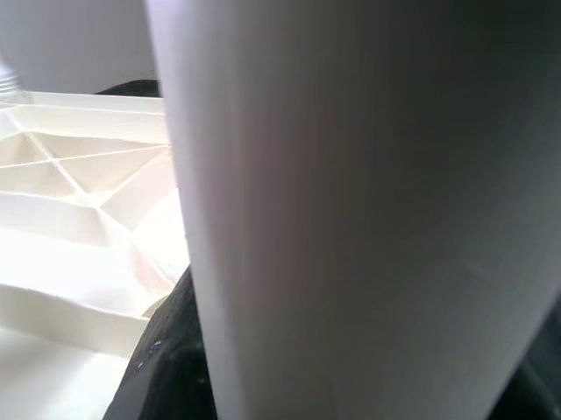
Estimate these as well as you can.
Operator: Say the depth of the surface at (216, 283). In m, please.
Robot: ~0.061 meters
Operator: What distance is the surface at (205, 83) from the camera at (m)?
Robot: ~0.049 meters
Operator: Estimate the camera's range to the surface at (395, 304). In m, please.
Robot: ~0.054 meters
